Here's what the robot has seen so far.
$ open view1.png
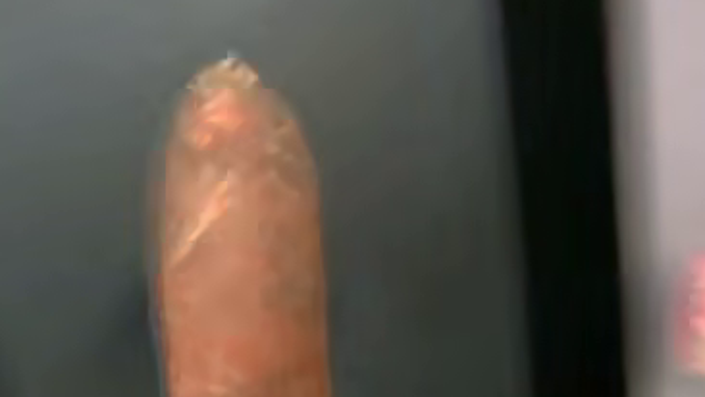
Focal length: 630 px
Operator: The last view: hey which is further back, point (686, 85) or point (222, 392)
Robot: point (686, 85)
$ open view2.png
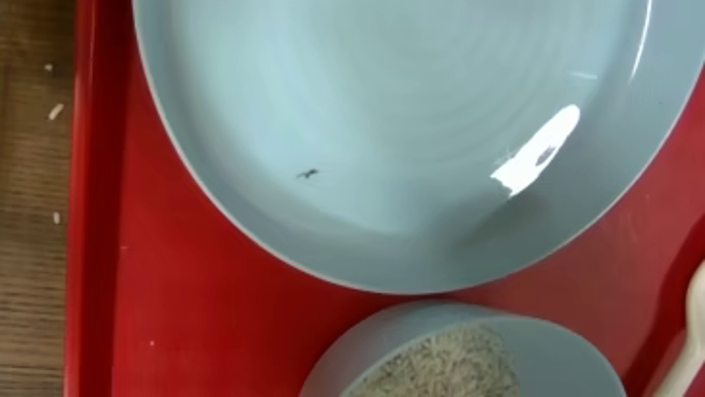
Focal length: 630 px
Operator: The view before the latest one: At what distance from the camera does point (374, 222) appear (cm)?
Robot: ~17.3 cm
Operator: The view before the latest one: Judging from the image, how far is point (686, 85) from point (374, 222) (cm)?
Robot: ~9.4 cm
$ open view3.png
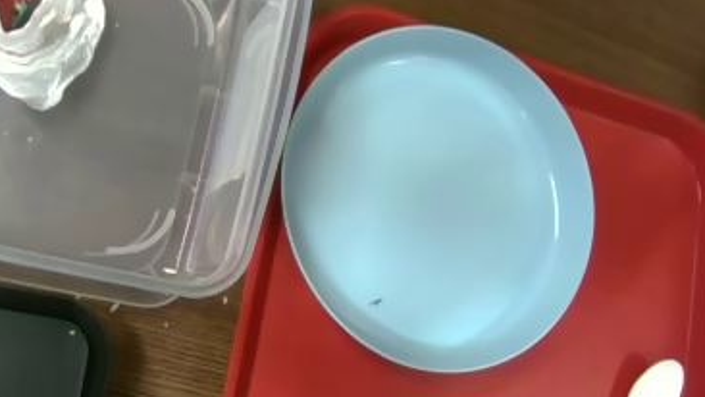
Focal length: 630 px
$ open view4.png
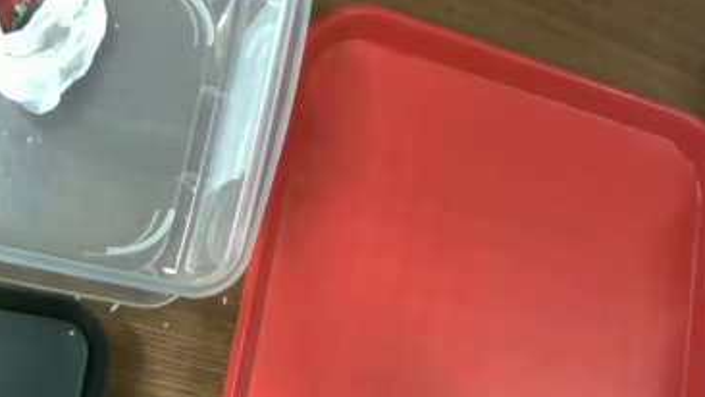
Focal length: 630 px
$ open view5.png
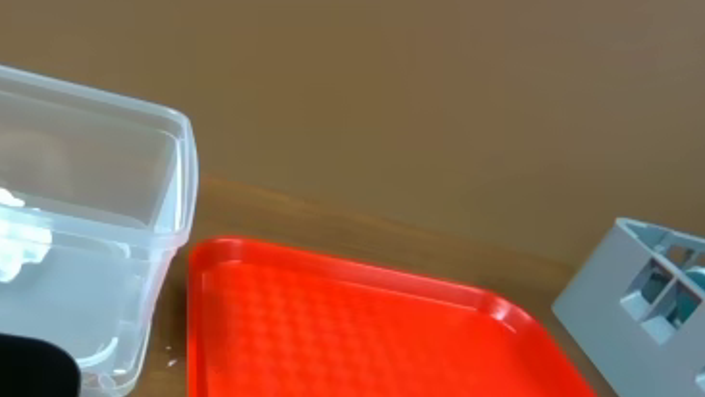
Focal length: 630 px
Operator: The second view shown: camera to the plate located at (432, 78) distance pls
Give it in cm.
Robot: ~21.7 cm
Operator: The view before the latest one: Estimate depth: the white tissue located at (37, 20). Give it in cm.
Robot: ~26.8 cm
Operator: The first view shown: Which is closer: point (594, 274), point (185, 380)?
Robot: point (185, 380)
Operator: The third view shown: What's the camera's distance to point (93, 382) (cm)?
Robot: ~27.1 cm
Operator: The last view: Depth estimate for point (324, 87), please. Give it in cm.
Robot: ~59.7 cm
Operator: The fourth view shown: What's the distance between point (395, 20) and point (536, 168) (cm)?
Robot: ~12.2 cm
